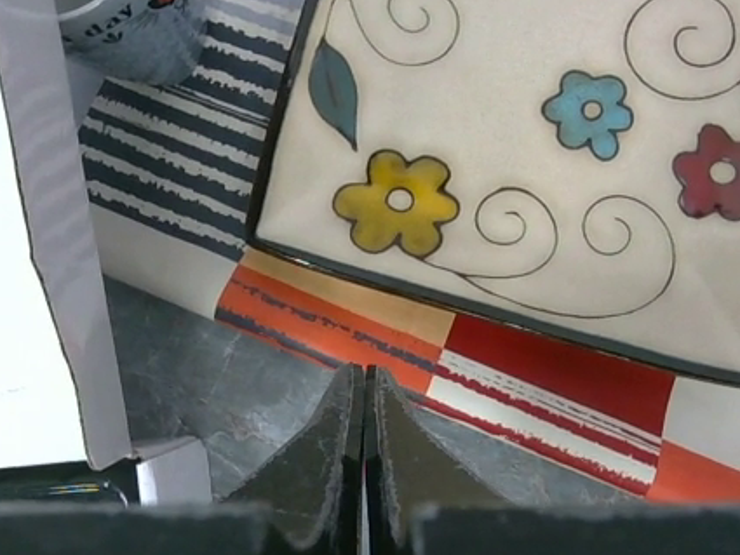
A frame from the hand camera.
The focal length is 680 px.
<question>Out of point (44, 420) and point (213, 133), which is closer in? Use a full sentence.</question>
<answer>Looking at point (44, 420) and point (213, 133), what sits nearer the lens is point (44, 420).</answer>
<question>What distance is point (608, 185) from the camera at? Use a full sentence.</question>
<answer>Measured from the camera, point (608, 185) is 27.4 centimetres away.</answer>
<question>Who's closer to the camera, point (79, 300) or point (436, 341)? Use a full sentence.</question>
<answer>Looking at point (79, 300) and point (436, 341), the camera sits closer to point (79, 300).</answer>
